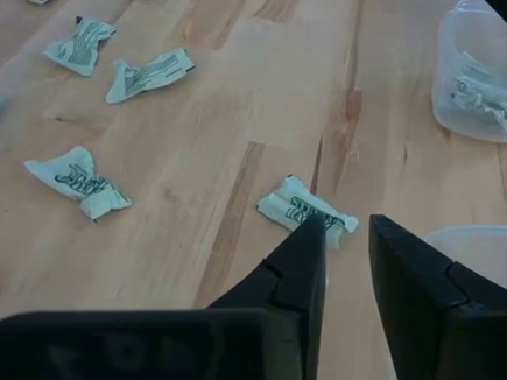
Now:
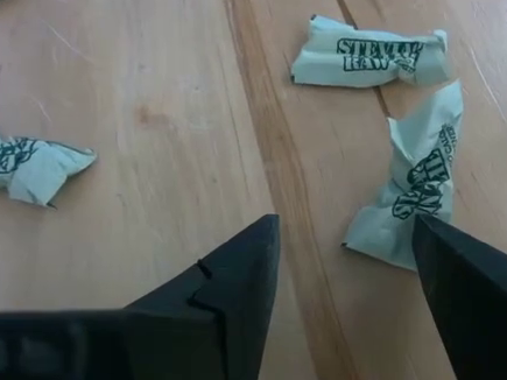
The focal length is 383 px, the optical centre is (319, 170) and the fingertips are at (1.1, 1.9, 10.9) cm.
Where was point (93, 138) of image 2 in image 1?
[135, 193]
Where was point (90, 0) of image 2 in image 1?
[180, 113]
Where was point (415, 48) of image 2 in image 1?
[333, 221]
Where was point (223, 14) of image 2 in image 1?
[243, 151]
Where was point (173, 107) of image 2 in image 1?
[185, 194]
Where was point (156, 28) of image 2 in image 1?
[204, 144]
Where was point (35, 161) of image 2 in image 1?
[101, 194]
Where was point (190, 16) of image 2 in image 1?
[225, 145]
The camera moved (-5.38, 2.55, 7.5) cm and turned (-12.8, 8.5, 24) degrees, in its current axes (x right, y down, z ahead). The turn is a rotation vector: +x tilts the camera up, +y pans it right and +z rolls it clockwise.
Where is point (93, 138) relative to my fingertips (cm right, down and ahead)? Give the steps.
In image 1: (135, 193)
Lens distortion: small
Without the rotation = (135, 193) rotated by (12.8, -8.5, -24) degrees = (73, 199)
Parallax in y = 199 − 138 = 61 px
Pixels from centre = 199 − 170 = 29 px
Depth = (focal length × move down − pixels from centre × move ahead) / parallax = (383 × 2.55 − 29 × 7.5) / 61 = (976.65 − 217.5) / 61 = 759.15 / 61 = 12.4 cm
Right of the camera = (x − centre x) × depth / focal length = (93 − 319) × 12.4 / 383 = -7.3 cm
Down from the camera = (y − centre y) × depth / focal length = (138 − 170) × 12.4 / 383 = -1.0 cm
From the fingertips = (right, down, depth) − fingertips = (-7.3, -1.0, 12.4) − (1.1, 1.9, 10.9) = (-8.4, -2.9, 1.5) cm
Is that point where the fingertips would close? no
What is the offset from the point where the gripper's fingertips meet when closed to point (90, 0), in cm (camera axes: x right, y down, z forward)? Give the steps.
In image 1: (180, 113)
Lens distortion: small
Without the rotation = (180, 113) rotated by (12.8, -8.5, -24) degrees = (73, 99)
Parallax in y = 99 − 0 = 99 px
Pixels from centre = 99 − 170 = -71 px
Depth = (focal length × move down − pixels from centre × move ahead) / parallax = (383 × 2.55 − (-71) × 7.5) / 99 = (976.65 − (-532.5)) / 99 = 1509.15 / 99 = 15.2 cm
Right of the camera ≈ -9.2 cm
Down from the camera ≈ -6.9 cm
From the fingertips = (right, down, depth) − fingertips = (-9.2, -6.9, 15.2) − (1.1, 1.9, 10.9) = (-10.3, -8.8, 4.3) cm
Is that point where the fingertips would close? no
